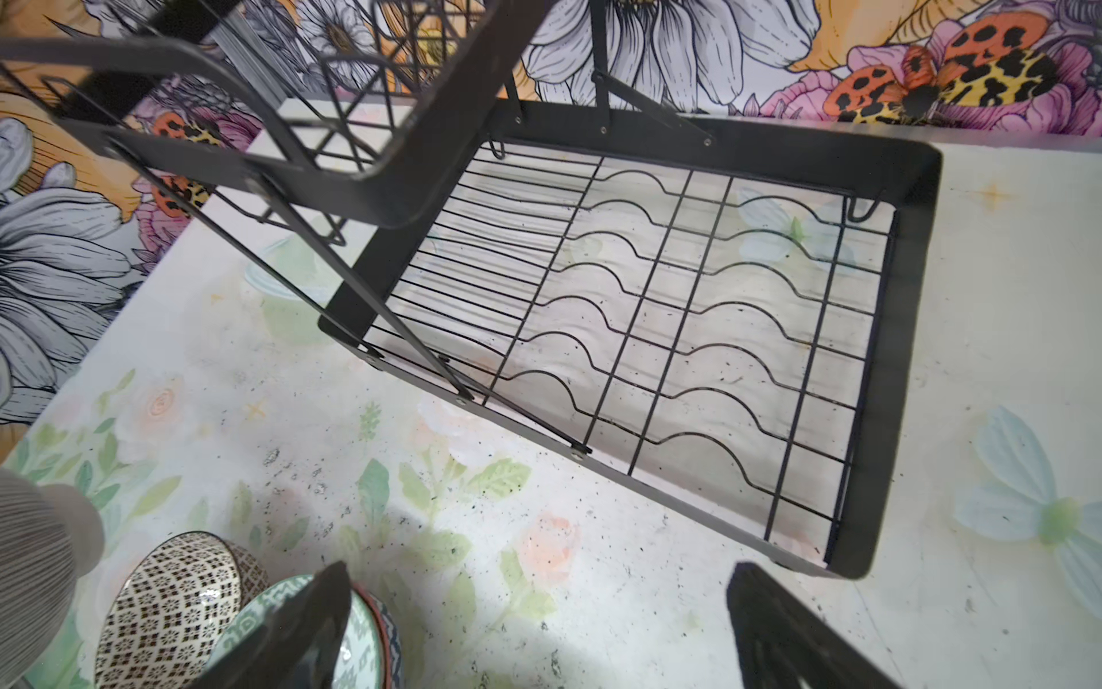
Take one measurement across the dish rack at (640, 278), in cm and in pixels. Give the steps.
Real size: about 34.2 cm
Edge pixels: (130, 35), (907, 378)
Size in pixels = sqrt((907 - 130)^2 + (378 - 35)^2) = 849 px
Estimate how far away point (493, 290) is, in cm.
37.8
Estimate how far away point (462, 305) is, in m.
0.387
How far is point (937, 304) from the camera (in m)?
0.290
